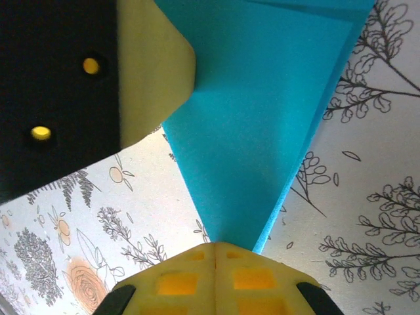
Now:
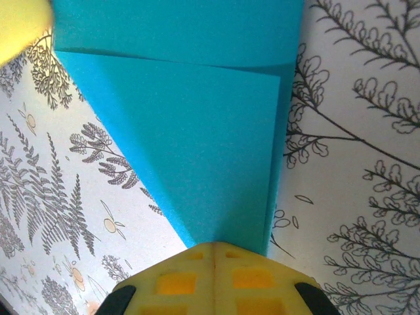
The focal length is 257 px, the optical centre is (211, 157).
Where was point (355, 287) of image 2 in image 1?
[385, 248]
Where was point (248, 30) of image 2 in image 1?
out of view
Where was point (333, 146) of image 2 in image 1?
[397, 101]
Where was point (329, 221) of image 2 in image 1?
[374, 180]
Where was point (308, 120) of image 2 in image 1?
[377, 73]
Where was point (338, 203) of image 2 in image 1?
[388, 162]
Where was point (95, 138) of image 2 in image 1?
hidden
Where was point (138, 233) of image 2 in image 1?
[149, 184]
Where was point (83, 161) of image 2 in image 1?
hidden
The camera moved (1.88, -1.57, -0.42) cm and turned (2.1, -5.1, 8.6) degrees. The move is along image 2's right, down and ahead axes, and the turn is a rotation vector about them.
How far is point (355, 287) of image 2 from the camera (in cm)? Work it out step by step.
Match in image 1: (385, 248)
Lens distortion: small
Corrected for the turn = (385, 248) rotated by (-2.1, 5.1, -8.6) degrees = (437, 234)
Disparity in x = 437 - 355 = 82 px
Pixels from centre = 437 - 211 = 226 px
Depth = (focal length · move right - pixels from centre · move ahead) / disparity = (257 · 1.88 - 226 · (-0.42)) / 82 = (483.16 - (-94.92)) / 82 = 578.08 / 82 = 7.0 cm
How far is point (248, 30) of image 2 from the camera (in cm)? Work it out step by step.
Match in image 1: out of view, so can't triangulate
Estimated depth ≈ 6.3 cm
